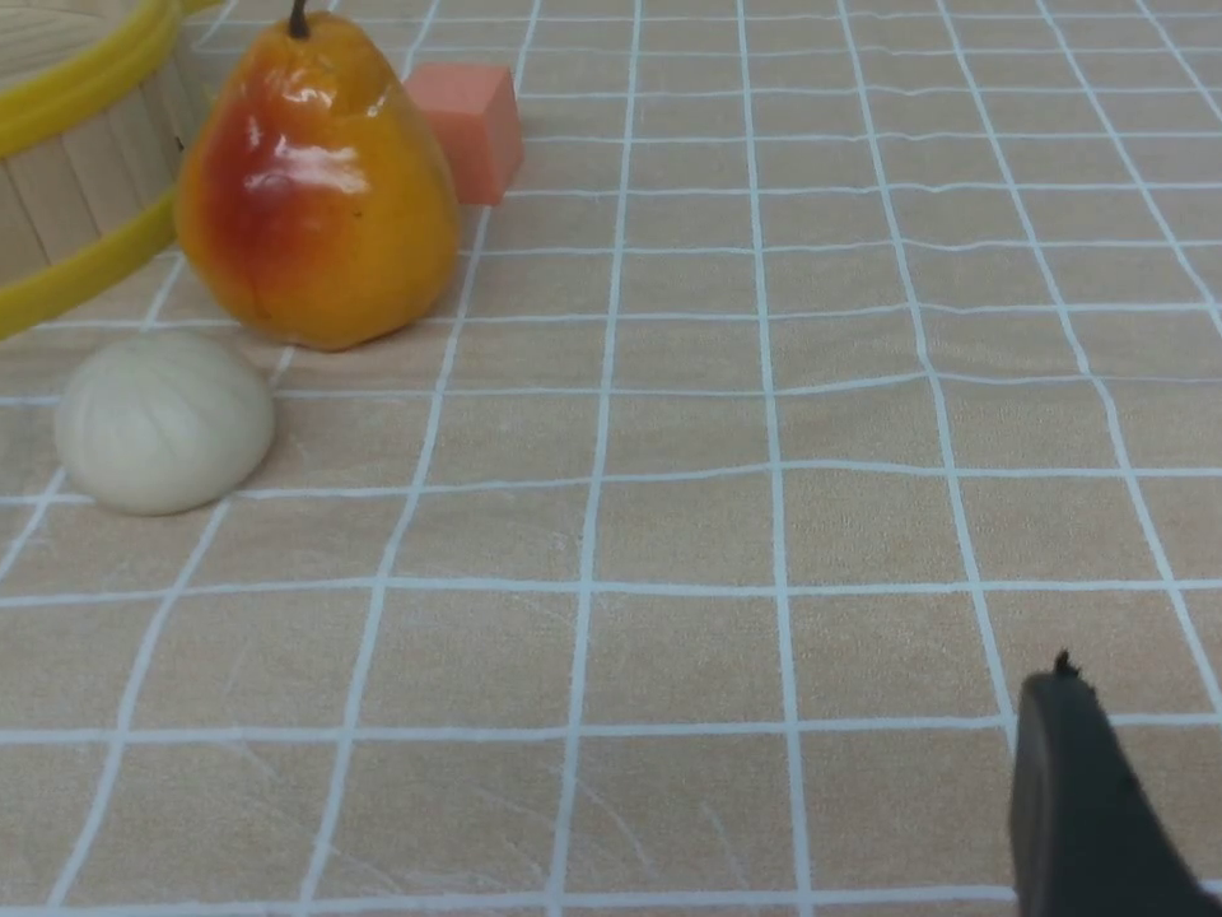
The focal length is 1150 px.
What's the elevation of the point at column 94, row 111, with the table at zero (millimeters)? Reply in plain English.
Measured up from the table, the point at column 94, row 111 is at 52 mm.
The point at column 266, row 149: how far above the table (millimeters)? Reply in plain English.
The point at column 266, row 149 is 65 mm above the table.
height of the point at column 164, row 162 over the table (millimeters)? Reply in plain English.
The point at column 164, row 162 is 24 mm above the table.
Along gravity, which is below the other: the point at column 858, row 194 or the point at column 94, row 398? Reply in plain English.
The one that's lower is the point at column 858, row 194.
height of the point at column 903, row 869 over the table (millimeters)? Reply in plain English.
The point at column 903, row 869 is 0 mm above the table.
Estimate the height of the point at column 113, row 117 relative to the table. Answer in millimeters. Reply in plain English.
Relative to the table, the height of the point at column 113, row 117 is 47 mm.
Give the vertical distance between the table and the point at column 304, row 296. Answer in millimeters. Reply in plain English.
Measured up from the table, the point at column 304, row 296 is at 28 mm.
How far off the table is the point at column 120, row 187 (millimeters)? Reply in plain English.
The point at column 120, row 187 is 27 mm above the table.
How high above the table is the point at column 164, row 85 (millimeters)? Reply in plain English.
Measured up from the table, the point at column 164, row 85 is at 45 mm.
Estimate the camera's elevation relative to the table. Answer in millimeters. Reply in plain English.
The camera is 209 mm above the table.
